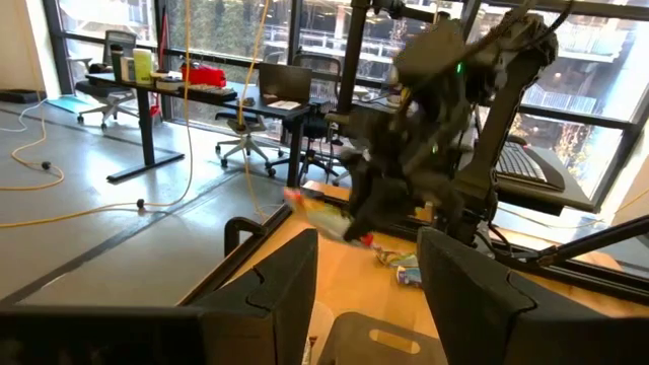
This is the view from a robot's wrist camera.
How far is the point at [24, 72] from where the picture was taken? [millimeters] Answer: The point at [24, 72] sits about 3750mm away.
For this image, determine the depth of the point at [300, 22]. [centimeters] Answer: The point at [300, 22] sits about 333.5cm away.
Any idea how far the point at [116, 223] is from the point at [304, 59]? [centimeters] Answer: Approximately 228.7cm.
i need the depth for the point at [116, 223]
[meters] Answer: Roughly 2.035m from the viewpoint.
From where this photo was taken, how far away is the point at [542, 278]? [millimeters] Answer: Somewhere near 626mm.
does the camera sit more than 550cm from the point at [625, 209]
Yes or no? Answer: no
